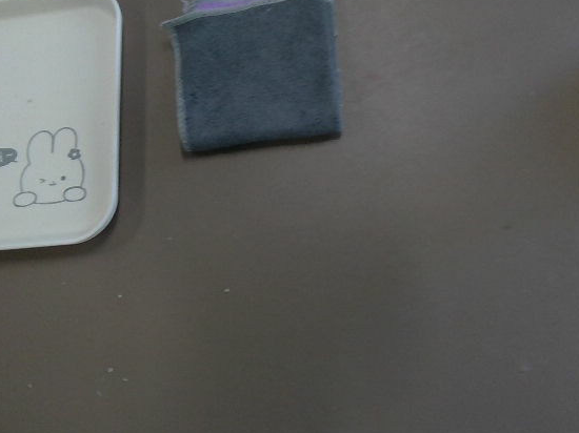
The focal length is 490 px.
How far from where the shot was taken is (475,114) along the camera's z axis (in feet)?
1.18

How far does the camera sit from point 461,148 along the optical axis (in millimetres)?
355

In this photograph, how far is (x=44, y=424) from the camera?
0.34m

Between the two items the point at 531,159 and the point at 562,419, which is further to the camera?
the point at 531,159

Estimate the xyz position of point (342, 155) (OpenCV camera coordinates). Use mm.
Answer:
(39, -46, 363)

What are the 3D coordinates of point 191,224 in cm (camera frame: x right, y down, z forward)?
(-7.3, 0.6, 36.2)

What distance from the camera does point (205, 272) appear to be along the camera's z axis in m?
0.35

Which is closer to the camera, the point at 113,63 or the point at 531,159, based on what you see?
the point at 531,159

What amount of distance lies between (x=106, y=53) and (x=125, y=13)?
0.04 m

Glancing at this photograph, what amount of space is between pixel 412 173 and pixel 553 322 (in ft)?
0.44

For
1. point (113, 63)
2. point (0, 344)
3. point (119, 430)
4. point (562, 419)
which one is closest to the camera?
point (562, 419)

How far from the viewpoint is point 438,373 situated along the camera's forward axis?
32.0 centimetres

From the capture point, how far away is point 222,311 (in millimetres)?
344

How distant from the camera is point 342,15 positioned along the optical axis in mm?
391

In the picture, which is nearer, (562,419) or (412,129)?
(562,419)

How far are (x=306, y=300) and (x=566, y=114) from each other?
229mm

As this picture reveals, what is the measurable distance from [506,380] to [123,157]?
317 mm

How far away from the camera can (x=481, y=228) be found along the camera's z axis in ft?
1.11

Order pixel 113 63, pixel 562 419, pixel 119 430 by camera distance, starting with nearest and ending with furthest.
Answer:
1. pixel 562 419
2. pixel 119 430
3. pixel 113 63

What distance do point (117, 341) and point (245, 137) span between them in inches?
6.89

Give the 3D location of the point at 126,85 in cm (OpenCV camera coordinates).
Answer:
(-13.3, -10.7, 39.6)

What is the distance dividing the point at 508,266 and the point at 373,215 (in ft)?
0.32

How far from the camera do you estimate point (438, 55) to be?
1.227 feet
